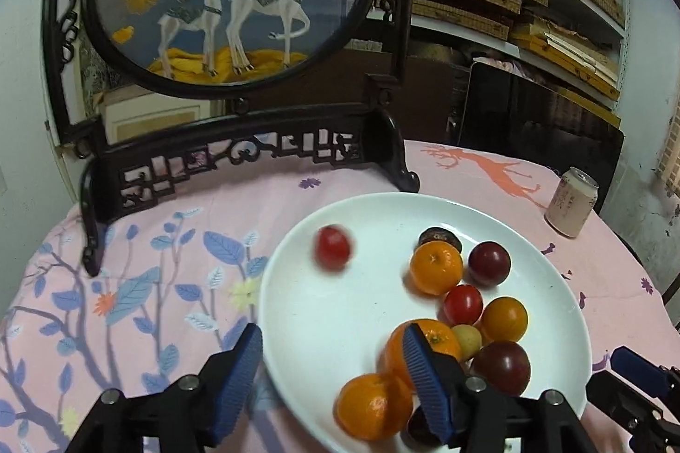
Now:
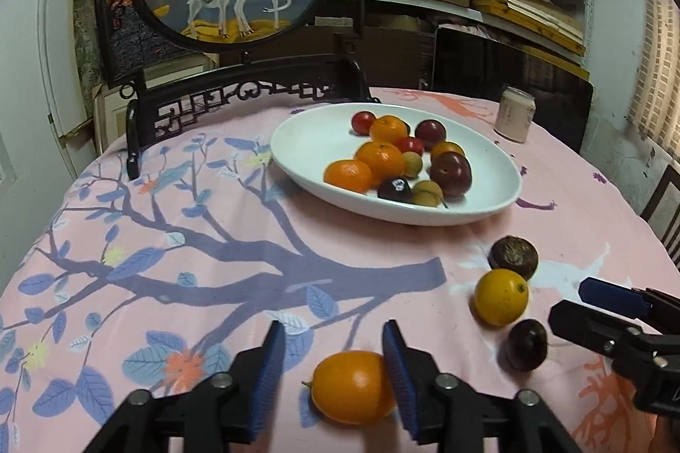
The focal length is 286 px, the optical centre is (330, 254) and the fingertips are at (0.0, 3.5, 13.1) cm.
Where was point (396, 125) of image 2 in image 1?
[449, 263]
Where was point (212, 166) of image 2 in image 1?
[182, 294]
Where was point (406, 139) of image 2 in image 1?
[462, 289]
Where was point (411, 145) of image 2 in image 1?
[469, 307]
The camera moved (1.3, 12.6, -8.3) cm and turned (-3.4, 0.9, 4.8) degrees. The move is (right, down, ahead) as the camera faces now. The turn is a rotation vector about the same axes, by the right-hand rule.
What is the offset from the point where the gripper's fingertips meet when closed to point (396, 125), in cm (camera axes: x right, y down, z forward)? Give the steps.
Match in image 1: (449, 263)
Lens distortion: too large to triangulate
Depth ≈ 27.8 cm
Right of the camera ≈ 7.0 cm
Down from the camera ≈ -13.8 cm
Offset = (right, down, depth) - fingertips = (7.0, -13.8, 27.8) - (0.0, 3.5, 13.1) = (7.0, -17.3, 14.7) cm
Between the fingers? no
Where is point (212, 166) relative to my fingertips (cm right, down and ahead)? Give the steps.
Match in image 1: (182, 294)
Lens distortion: too large to triangulate
Depth ≈ 28.6 cm
Right of the camera ≈ -13.1 cm
Down from the camera ≈ -9.7 cm
Offset = (right, down, depth) - fingertips = (-13.1, -9.7, 28.6) - (0.0, 3.5, 13.1) = (-13.1, -13.2, 15.5) cm
Between the fingers? no
